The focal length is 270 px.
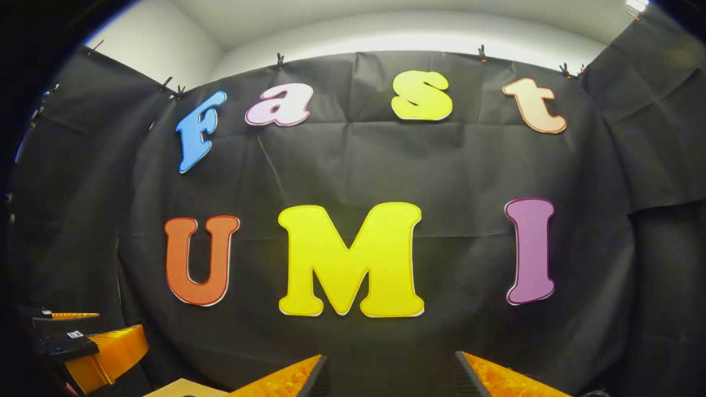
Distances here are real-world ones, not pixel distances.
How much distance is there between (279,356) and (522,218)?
76.6 cm

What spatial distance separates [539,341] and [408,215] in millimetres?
541

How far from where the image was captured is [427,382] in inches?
19.32

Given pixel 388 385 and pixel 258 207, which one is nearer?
pixel 388 385

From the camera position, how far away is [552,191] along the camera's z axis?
1.884 ft

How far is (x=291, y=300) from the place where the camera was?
591 millimetres

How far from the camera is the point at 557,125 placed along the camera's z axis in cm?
63.5

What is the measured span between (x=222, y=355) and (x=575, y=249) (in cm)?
108.2

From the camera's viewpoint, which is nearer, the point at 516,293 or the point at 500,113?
the point at 516,293

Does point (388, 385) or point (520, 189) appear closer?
point (388, 385)

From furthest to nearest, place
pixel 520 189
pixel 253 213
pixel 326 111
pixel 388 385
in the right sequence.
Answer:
pixel 326 111, pixel 253 213, pixel 520 189, pixel 388 385

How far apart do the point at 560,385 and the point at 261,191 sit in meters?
1.107

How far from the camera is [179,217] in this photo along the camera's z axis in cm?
72.7

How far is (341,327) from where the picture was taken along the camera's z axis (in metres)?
0.553

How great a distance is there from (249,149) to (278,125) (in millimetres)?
126

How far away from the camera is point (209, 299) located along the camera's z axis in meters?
0.626

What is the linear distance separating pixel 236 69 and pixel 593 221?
1.589 meters

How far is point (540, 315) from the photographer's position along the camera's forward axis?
1.583ft

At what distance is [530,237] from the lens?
1.791 ft

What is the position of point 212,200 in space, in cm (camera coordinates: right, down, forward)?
(-43.6, -1.1, 72.6)

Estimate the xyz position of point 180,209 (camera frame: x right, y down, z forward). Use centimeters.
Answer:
(-58.0, 1.4, 73.6)

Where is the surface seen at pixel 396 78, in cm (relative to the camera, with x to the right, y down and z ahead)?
(13.1, -47.8, 81.3)

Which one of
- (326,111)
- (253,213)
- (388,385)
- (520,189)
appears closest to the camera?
(388,385)
